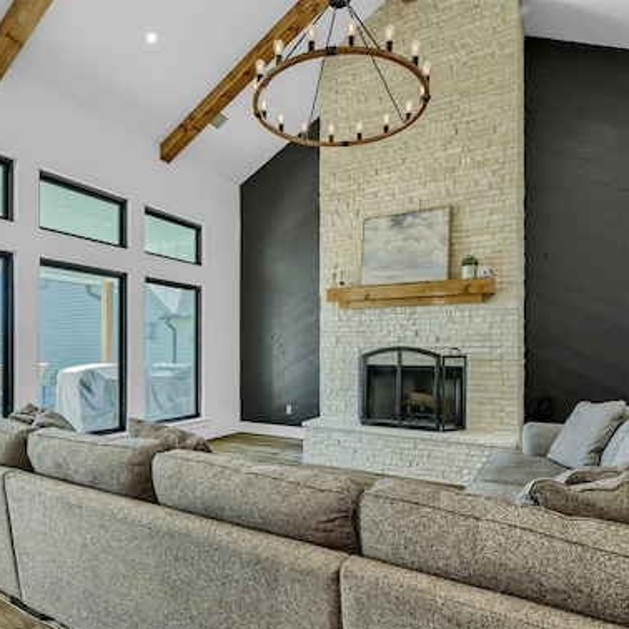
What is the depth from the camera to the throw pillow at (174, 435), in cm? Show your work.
Edges: (127, 424), (211, 449)
True size parallel to the image plane ≈ 37.7 cm
Size in the image = √((211 − 127)² + (449 − 424)²) = 88 px
Focal length ≈ 500 px
Distance = focal length × true size / size in the image = 500 × 37.7 / 88 = 214.2 cm
